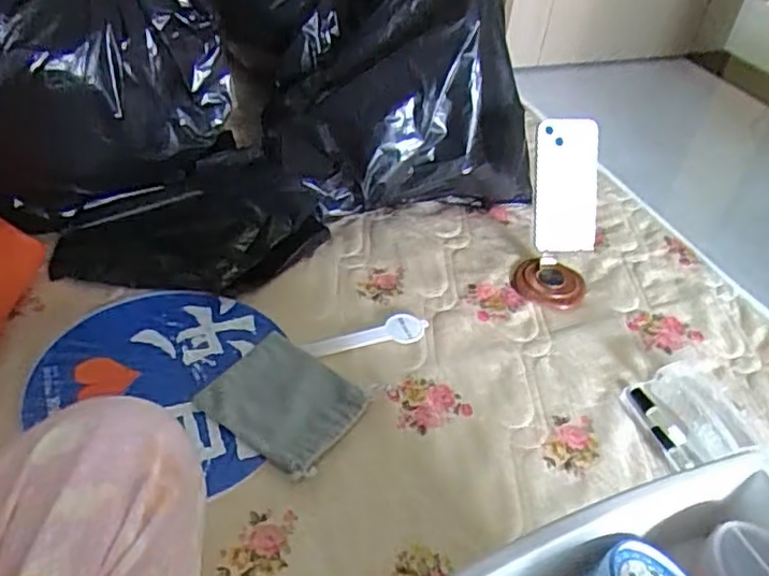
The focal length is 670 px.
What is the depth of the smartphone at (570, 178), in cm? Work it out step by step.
Edges: (568, 118), (563, 252)
Actual span across the line of sight ≈ 15.6 cm
Span in the image = √((568 - 563)² + (252 - 118)²) = 134 px
Depth = focal length × actual span / span in the image = 670 × 15.6 / 134 = 78.0 cm
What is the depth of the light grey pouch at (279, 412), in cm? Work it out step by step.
Edges: (230, 366), (336, 443)
Actual span across the line of sight ≈ 12.7 cm
Span in the image = √((336 - 230)² + (443 - 366)²) = 131 px
Depth = focal length × actual span / span in the image = 670 × 12.7 / 131 = 65.0 cm
